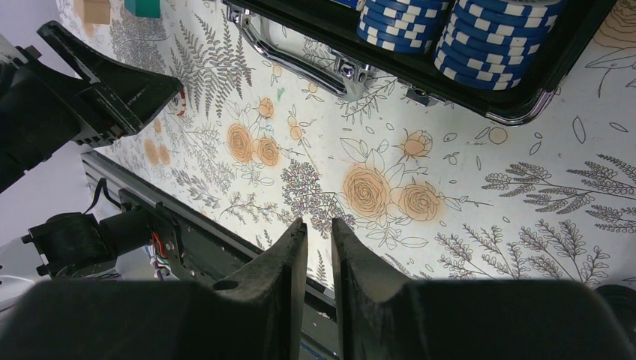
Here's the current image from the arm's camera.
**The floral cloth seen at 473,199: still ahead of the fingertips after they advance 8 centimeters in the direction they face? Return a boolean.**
False

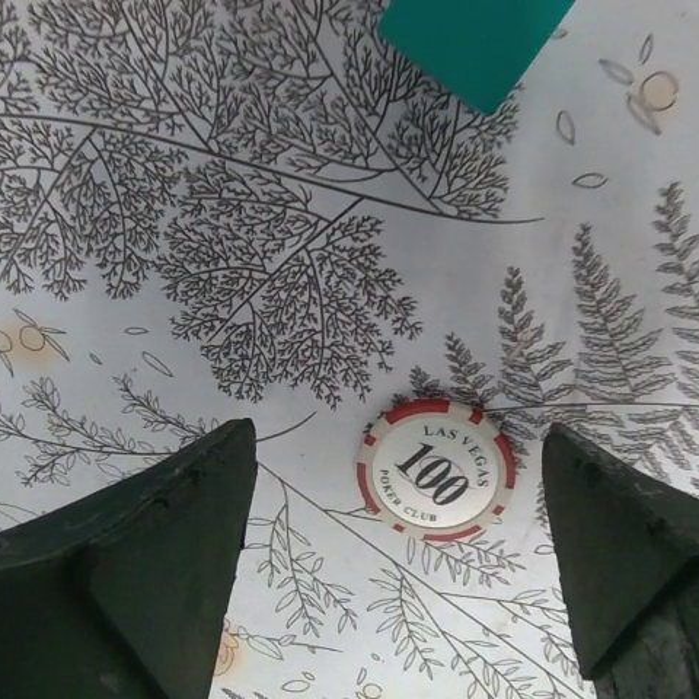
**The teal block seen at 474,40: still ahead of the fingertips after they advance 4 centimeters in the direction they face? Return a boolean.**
False

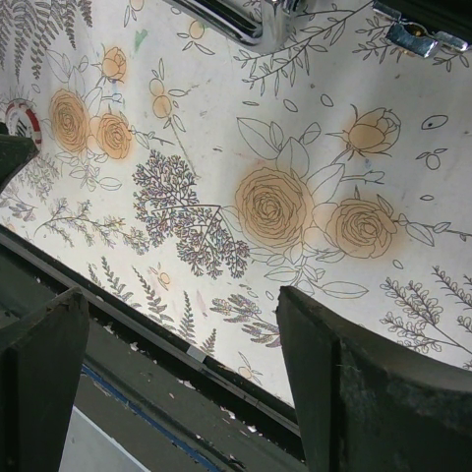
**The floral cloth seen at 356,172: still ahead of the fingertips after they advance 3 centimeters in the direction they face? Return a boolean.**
True

